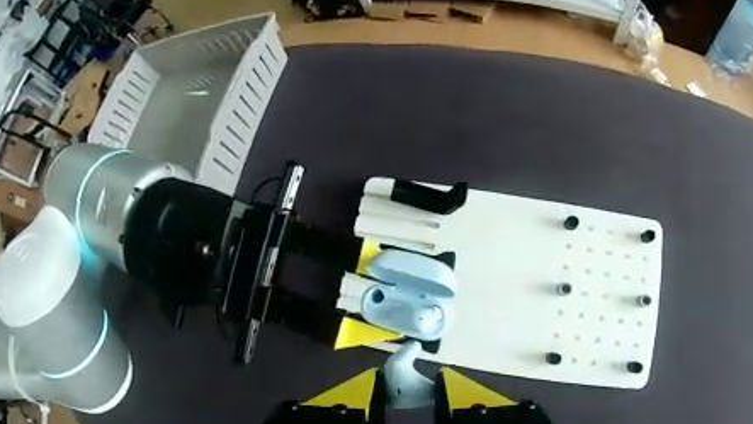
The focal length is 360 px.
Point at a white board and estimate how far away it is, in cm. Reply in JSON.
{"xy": [512, 242], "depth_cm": 31.4}
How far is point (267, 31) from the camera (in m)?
0.354
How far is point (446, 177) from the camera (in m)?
0.346
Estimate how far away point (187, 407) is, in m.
0.327
